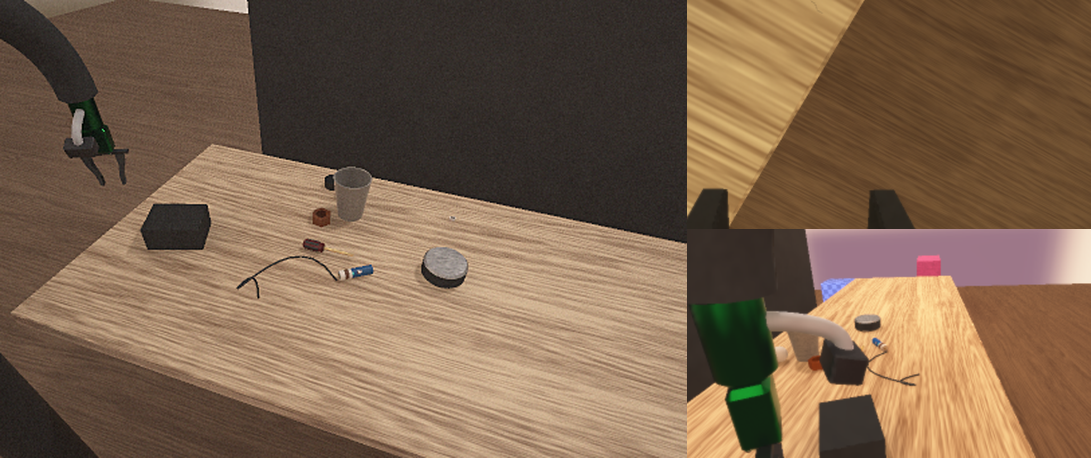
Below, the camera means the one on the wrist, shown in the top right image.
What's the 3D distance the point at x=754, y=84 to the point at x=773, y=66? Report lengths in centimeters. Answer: 1.1 centimeters
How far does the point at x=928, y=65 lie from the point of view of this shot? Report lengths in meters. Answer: 0.974 meters
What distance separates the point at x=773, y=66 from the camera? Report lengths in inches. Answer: 7.5 inches
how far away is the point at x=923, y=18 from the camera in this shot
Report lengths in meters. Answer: 0.941 meters
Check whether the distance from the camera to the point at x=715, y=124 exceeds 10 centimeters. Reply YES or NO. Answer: YES
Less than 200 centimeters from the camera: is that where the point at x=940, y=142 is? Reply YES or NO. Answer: YES
